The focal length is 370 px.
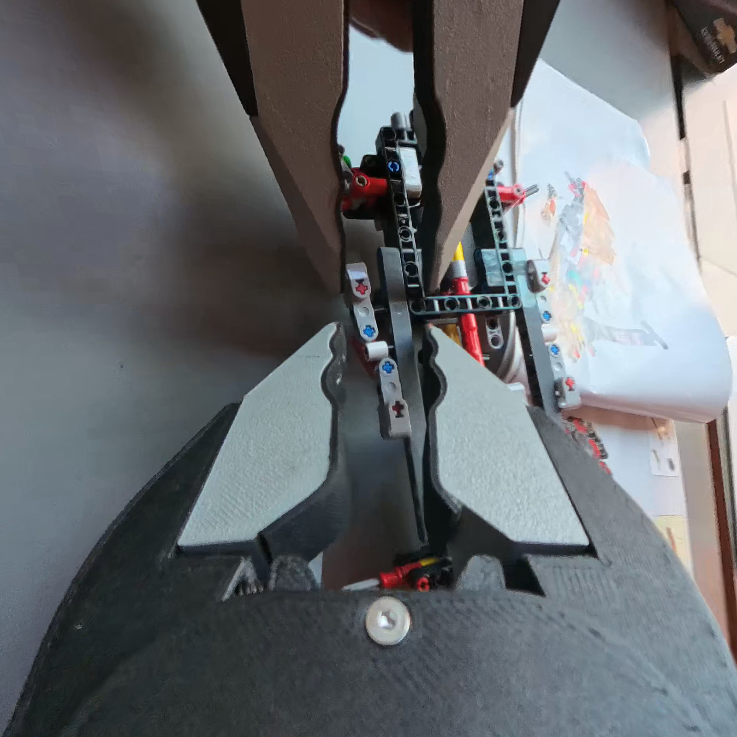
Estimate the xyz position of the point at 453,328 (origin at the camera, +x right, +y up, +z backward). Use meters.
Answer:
(0.038, 0.018, -0.164)

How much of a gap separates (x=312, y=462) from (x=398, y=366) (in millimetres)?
72

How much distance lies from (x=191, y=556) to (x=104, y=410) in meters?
0.11

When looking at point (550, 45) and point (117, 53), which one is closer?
point (117, 53)

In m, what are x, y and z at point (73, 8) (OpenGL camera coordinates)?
(-0.125, 0.154, -0.163)

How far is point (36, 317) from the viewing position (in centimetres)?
14.3

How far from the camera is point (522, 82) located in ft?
0.34

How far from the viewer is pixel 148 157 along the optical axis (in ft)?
0.55

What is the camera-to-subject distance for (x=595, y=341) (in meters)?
0.23

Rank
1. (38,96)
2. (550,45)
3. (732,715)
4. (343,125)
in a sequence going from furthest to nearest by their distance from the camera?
1. (550,45)
2. (343,125)
3. (38,96)
4. (732,715)

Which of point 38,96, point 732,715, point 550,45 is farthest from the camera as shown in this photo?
point 550,45

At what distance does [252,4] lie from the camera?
3.52 inches

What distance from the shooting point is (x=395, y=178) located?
0.522 ft

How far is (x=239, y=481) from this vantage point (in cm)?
7.5

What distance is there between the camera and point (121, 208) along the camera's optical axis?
159 mm

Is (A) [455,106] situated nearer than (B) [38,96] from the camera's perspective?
Yes

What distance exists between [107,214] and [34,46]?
0.239ft

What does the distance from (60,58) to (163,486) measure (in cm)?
19.3

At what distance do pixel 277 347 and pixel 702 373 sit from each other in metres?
0.28

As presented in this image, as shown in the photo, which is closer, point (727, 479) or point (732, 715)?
point (732, 715)

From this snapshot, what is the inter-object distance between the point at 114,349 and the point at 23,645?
0.333 ft

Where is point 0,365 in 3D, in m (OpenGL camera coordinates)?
(-0.128, 0.001, -0.136)

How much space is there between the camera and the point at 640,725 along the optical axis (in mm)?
40
